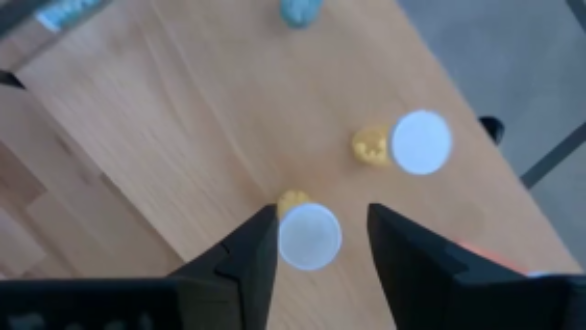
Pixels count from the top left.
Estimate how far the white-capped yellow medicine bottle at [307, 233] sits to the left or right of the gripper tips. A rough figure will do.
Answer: Left 8 millimetres.
